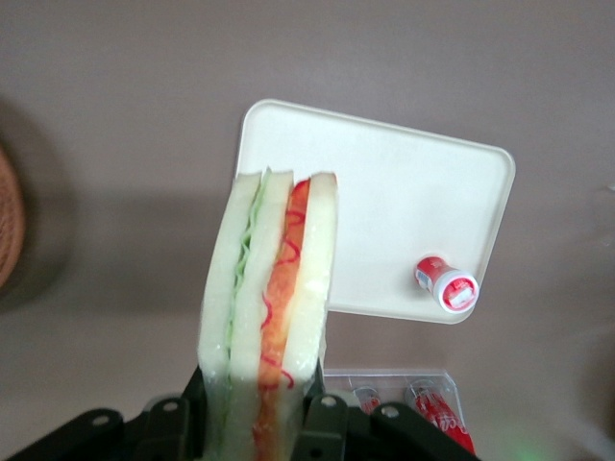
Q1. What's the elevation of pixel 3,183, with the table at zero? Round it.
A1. 6 cm.

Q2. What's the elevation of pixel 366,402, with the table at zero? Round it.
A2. 2 cm.

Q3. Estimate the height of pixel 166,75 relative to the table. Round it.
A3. 0 cm.

